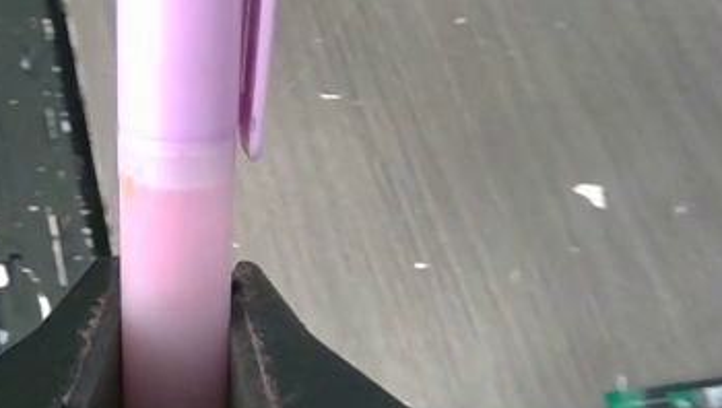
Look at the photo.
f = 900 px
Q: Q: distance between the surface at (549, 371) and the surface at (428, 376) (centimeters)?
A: Roughly 4.1 centimeters
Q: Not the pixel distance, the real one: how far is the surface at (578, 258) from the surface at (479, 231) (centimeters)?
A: Roughly 3.4 centimeters
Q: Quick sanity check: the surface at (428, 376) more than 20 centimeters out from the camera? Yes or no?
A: Yes
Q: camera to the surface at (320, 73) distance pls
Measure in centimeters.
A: Roughly 36.6 centimeters
